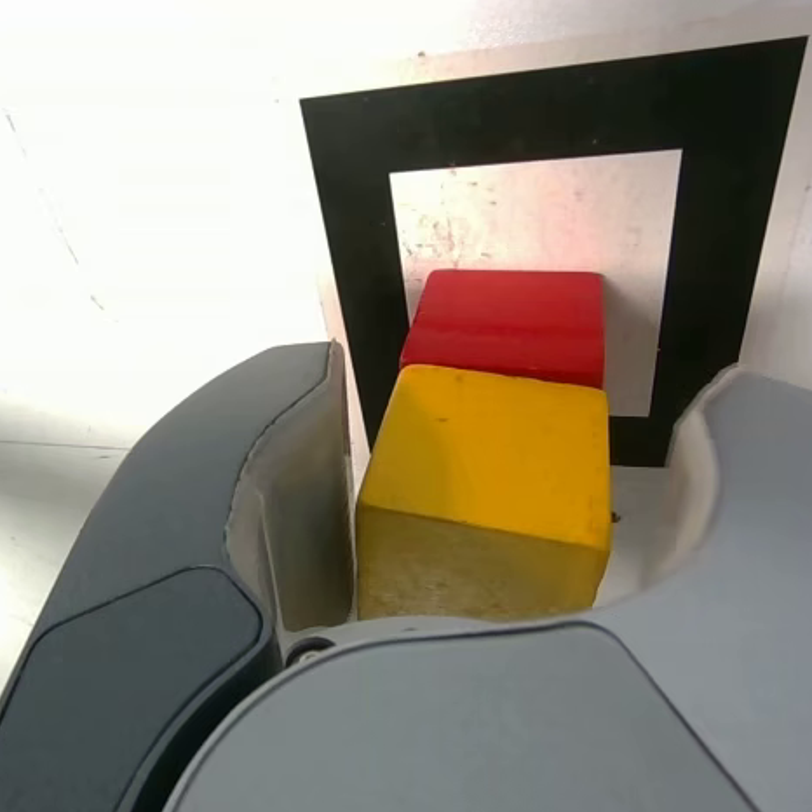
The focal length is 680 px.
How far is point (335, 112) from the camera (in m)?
0.151
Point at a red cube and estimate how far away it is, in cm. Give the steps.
Location: (534, 324)
Endpoints: (417, 311), (604, 331)
Size in the image = sqrt((604 - 417)^2 + (331 - 311)^2) = 188 px
True size: about 4.0 cm
Distance from the camera = focal length * true size / size in the image = 680 * 4.0 / 188 = 14.5 cm
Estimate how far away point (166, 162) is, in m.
0.169
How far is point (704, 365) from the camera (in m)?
0.166
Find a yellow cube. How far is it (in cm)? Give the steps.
Location: (483, 502)
Endpoints: (361, 491), (609, 495)
Size in the image = sqrt((609 - 361)^2 + (495 - 491)^2) = 248 px
True size: about 3.9 cm
Distance from the camera = focal length * true size / size in the image = 680 * 3.9 / 248 = 10.7 cm
